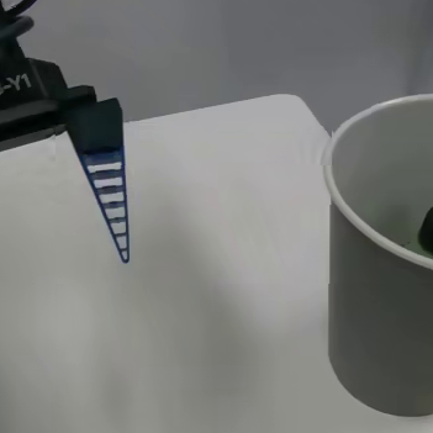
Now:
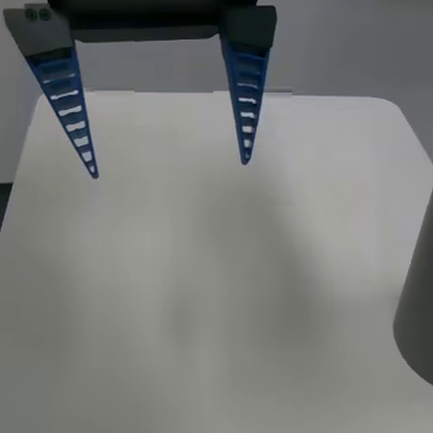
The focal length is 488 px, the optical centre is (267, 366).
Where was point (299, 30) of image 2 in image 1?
[192, 21]
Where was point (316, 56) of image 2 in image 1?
[216, 43]
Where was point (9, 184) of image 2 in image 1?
out of view
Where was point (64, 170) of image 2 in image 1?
out of view
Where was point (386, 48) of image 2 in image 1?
[286, 21]
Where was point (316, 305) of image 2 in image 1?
[248, 347]
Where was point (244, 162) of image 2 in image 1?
[124, 260]
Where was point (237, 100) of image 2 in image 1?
[100, 202]
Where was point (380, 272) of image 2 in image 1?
[306, 295]
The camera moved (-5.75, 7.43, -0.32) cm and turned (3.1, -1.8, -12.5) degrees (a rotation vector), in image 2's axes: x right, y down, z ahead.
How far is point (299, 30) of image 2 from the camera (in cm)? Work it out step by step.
Match in image 1: (192, 21)
Lens distortion: too large to triangulate
Estimated depth ~ 150.5 cm
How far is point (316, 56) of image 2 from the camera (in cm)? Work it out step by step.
Match in image 1: (216, 43)
Lens distortion: too large to triangulate
Estimated depth ~ 157.9 cm
